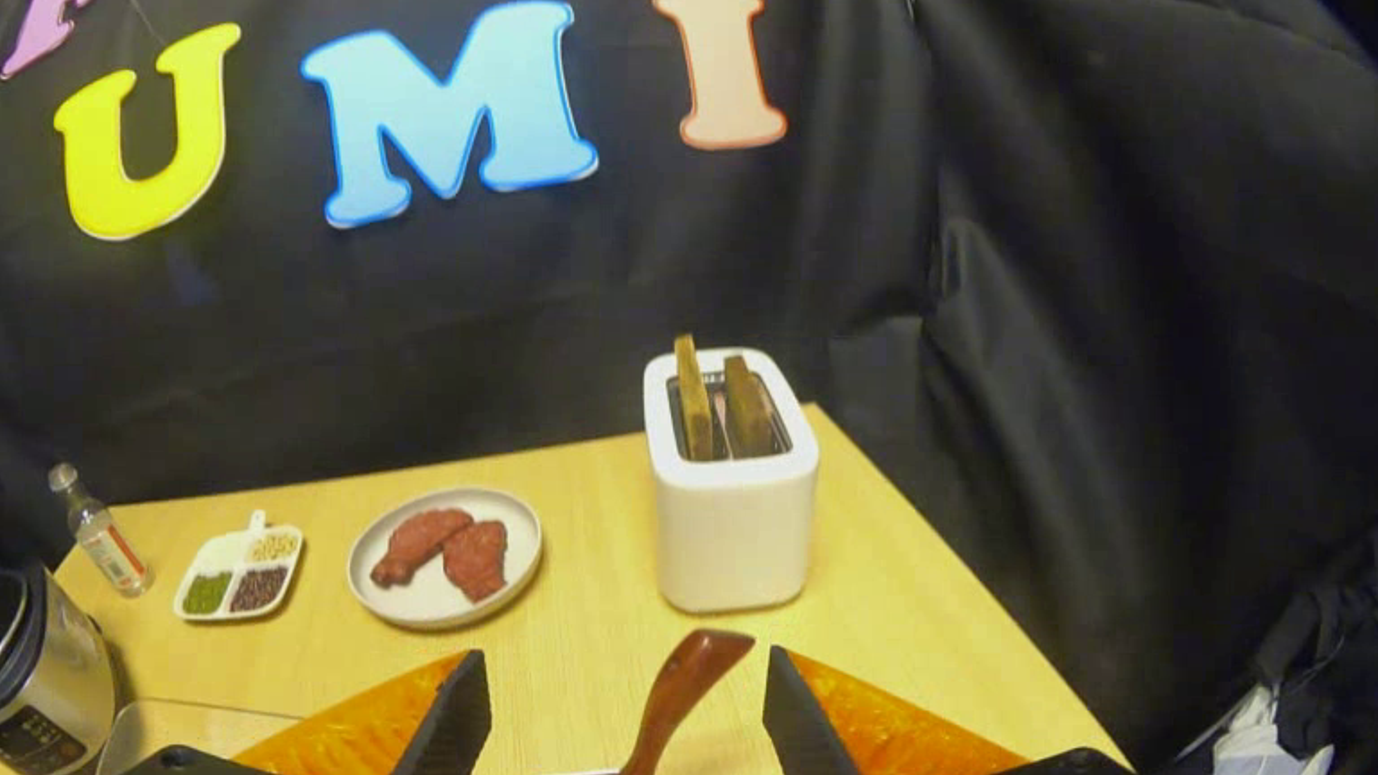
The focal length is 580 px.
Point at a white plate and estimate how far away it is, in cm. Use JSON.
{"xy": [435, 609], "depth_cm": 48.1}
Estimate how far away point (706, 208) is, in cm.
74.0
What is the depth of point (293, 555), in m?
0.55
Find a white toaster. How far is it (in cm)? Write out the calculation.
Pixel: (731, 508)
Edges: (656, 479), (819, 464)
Size in pixels = sqrt((819 - 656)^2 + (479 - 464)^2) = 164 px
Physical size ≈ 11.3 cm
Distance from the camera = focal length * physical size / size in pixels = 580 * 11.3 / 164 = 40.0 cm
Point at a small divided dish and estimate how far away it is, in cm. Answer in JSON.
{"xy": [239, 571], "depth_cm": 52.3}
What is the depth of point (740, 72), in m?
0.66
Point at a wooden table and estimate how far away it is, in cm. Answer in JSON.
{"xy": [880, 551], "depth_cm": 48.7}
